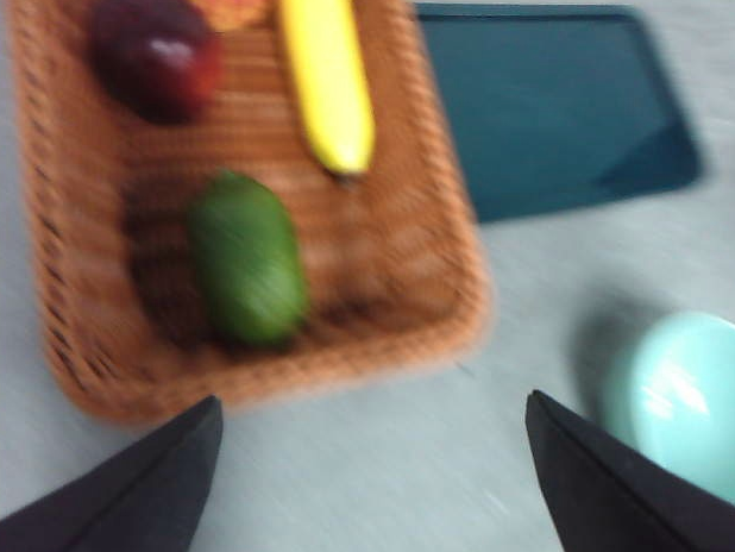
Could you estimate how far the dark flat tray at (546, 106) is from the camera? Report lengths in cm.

39.7 cm

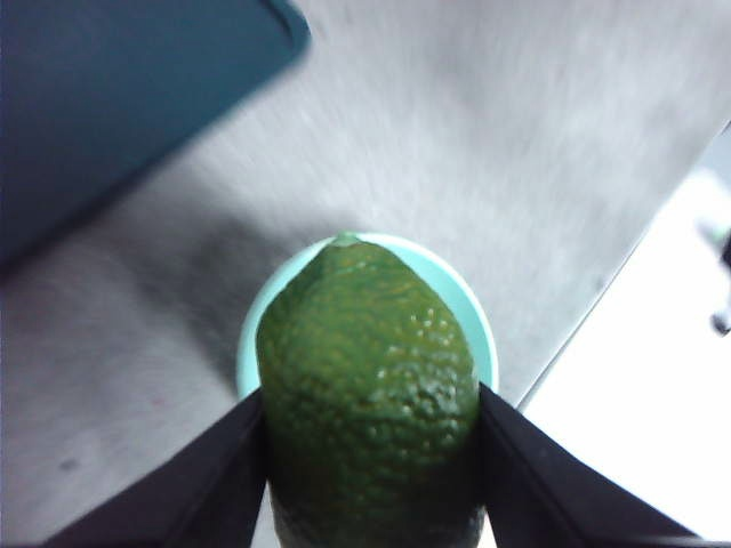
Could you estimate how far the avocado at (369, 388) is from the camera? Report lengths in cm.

9.1 cm

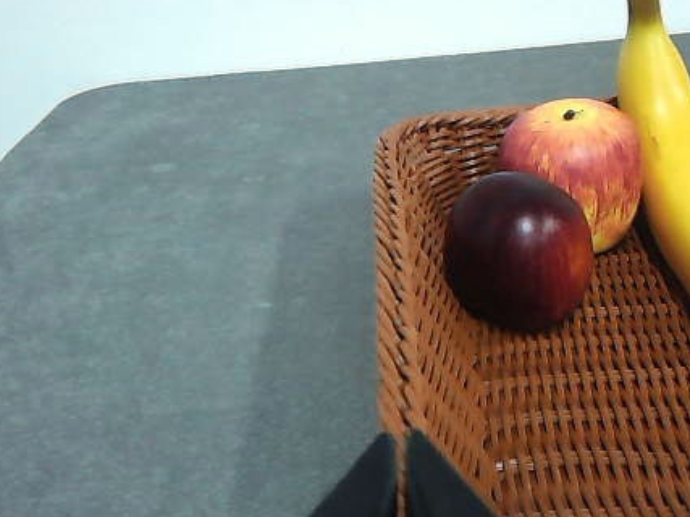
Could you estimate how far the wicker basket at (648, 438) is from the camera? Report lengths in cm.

25.5 cm

